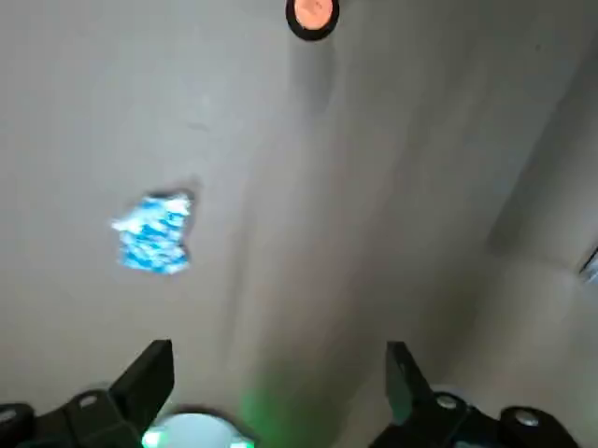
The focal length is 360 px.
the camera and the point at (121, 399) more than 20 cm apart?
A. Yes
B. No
B. No
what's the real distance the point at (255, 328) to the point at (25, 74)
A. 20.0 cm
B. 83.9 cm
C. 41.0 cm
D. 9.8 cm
C. 41.0 cm
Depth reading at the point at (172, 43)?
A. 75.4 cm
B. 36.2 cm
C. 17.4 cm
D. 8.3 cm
B. 36.2 cm
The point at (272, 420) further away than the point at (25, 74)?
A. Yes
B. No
A. Yes
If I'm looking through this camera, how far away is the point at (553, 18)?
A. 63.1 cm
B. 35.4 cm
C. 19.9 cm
B. 35.4 cm
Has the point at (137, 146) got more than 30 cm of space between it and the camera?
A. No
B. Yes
B. Yes
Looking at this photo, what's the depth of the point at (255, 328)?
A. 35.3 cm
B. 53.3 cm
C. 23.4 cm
B. 53.3 cm
